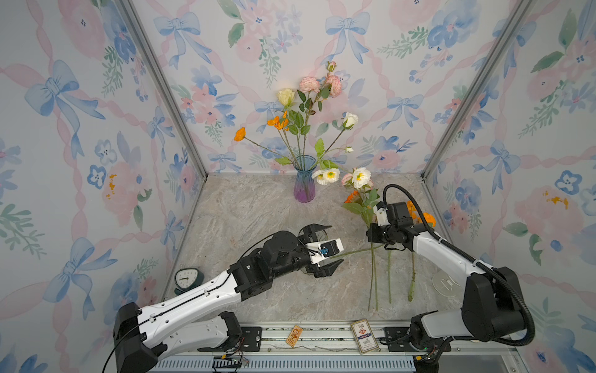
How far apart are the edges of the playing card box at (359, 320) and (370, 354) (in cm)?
9.8
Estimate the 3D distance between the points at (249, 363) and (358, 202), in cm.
67.9
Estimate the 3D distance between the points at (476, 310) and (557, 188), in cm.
45.5
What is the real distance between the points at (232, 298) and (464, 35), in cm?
106.6
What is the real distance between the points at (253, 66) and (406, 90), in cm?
60.6
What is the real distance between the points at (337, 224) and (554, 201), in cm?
67.5
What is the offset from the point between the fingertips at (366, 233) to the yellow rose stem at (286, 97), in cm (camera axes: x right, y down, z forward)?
-31.3, -52.5, -1.6
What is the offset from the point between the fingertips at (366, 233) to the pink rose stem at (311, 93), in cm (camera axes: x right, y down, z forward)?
-21.7, -54.6, -0.4
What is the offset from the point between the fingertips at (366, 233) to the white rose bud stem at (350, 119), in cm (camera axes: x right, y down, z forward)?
-8.0, -42.0, -7.3
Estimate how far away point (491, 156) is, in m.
0.842
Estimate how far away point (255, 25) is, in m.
0.765
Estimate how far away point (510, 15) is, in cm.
73.3
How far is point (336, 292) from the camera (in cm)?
85.7
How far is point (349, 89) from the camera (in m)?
0.930
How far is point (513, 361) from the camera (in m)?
0.725
